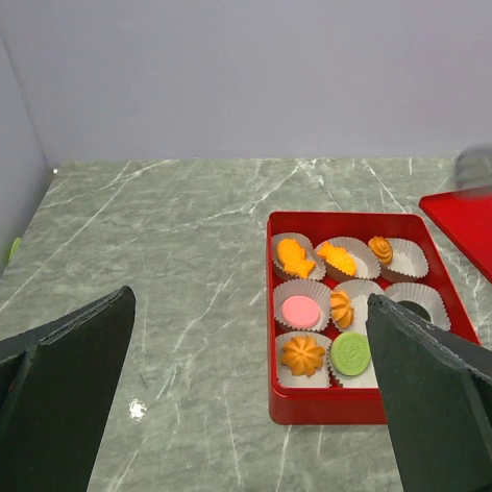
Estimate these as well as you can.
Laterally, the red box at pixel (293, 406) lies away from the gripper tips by 3.0 centimetres right.
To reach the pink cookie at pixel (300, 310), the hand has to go right.
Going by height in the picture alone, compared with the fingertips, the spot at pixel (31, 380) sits lower.
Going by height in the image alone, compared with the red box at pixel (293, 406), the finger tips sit higher.
